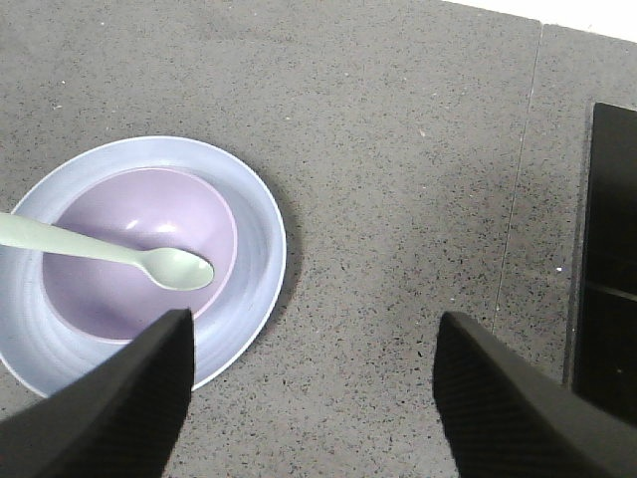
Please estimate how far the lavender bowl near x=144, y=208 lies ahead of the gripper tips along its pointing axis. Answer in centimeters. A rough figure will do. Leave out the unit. 28
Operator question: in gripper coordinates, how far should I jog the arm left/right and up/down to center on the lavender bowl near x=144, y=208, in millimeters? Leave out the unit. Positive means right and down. (-136, 62)
